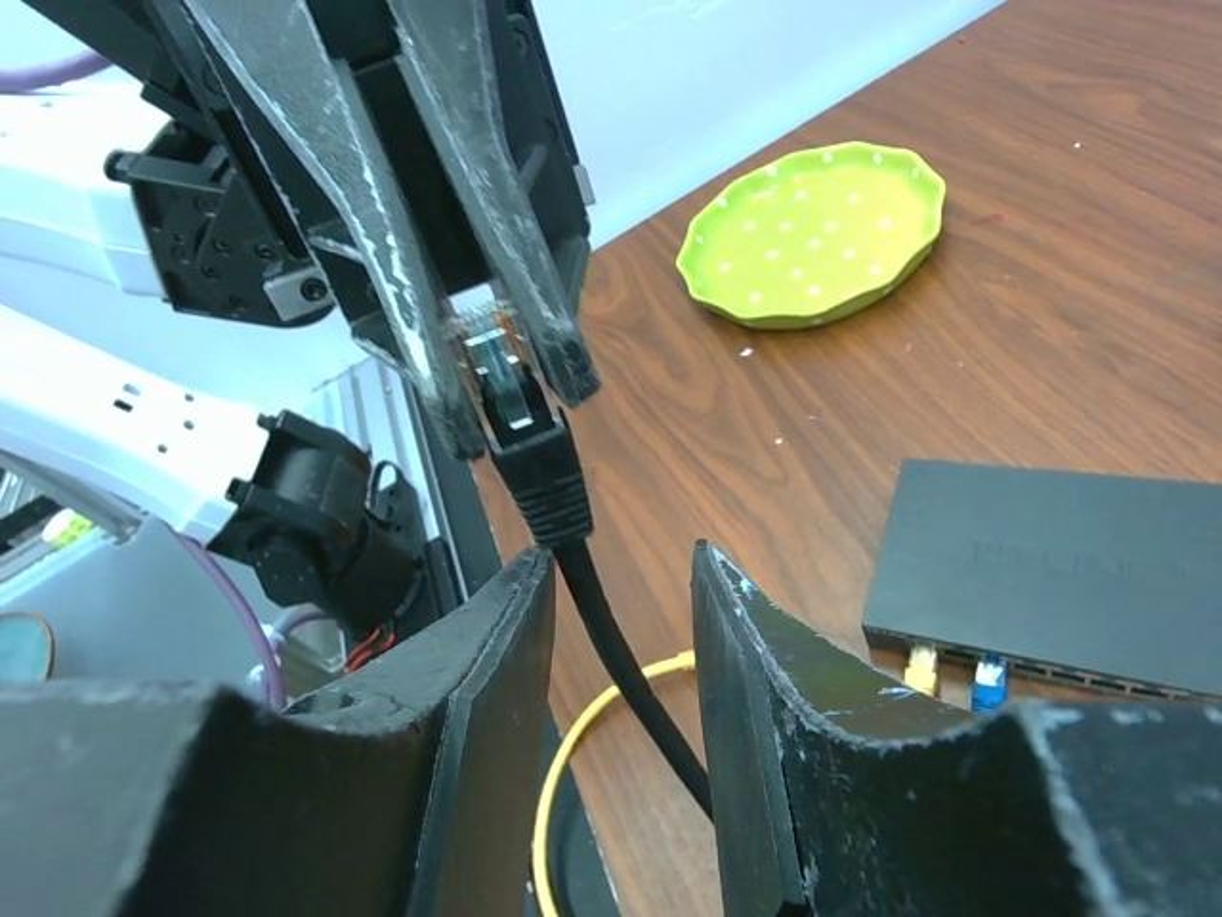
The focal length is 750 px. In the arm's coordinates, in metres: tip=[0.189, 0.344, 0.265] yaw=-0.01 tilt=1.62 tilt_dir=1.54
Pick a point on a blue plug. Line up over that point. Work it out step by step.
Blue plug: pixel (990, 677)
Going straight down, the gripper lands at: (619, 560)
Offset right in the image ≈ 0.079 m
Offset up in the image ≈ 0.065 m (measured parallel to the ground, though from here the point appears below the landing spot)
Image right, in the arm's axes = (cos(yaw), sin(yaw)) = (cos(-0.01), sin(-0.01)) = (1.000, -0.010)
Image up, in the arm's axes = (-sin(yaw), cos(yaw)) = (0.010, 1.000)
Move = offset right * image right + offset up * image up = 0.079 * (1.000, -0.010) + 0.065 * (0.010, 1.000) = (0.080, 0.064) m
New position = tip + move = (0.189, 0.344) + (0.080, 0.064) = (0.269, 0.408) m
Distance to move = sqrt(0.080^2 + 0.064^2) = 0.102 m
Lined up before moving (within 0.02 m)? 0.102 >= 0.02, so no
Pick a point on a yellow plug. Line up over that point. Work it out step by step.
Yellow plug: pixel (923, 665)
Going straight down, the gripper lands at: (619, 560)
Offset right in the image ≈ 0.054 m
Offset up in the image ≈ 0.077 m (measured parallel to the ground, though from here the point appears below the landing spot)
Image right, in the arm's axes = (cos(yaw), sin(yaw)) = (cos(-0.01), sin(-0.01)) = (1.000, -0.010)
Image up, in the arm's axes = (-sin(yaw), cos(yaw)) = (0.010, 1.000)
Move = offset right * image right + offset up * image up = 0.054 * (1.000, -0.010) + 0.077 * (0.010, 1.000) = (0.055, 0.076) m
New position = tip + move = (0.189, 0.344) + (0.055, 0.076) = (0.244, 0.420) m
Distance to move = sqrt(0.055^2 + 0.076^2) = 0.094 m
Lined up before moving (within 0.02 m)? 0.094 >= 0.02, so no
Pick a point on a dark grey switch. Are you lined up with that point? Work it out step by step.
Dark grey switch: pixel (1081, 564)
Going straight down, the gripper lands at: (619, 560)
Offset right in the image ≈ 0.131 m
Offset up in the image ≈ 0.104 m
Image right, in the arm's axes = (cos(yaw), sin(yaw)) = (cos(-0.01), sin(-0.01)) = (1.000, -0.010)
Image up, in the arm's axes = (-sin(yaw), cos(yaw)) = (0.010, 1.000)
Move = offset right * image right + offset up * image up = 0.131 * (1.000, -0.010) + 0.104 * (0.010, 1.000) = (0.132, 0.103) m
New position = tip + move = (0.189, 0.344) + (0.132, 0.103) = (0.321, 0.447) m
Distance to move = sqrt(0.132^2 + 0.103^2) = 0.167 m
Lined up (within 0.02 m)? 0.167 >= 0.02, so no
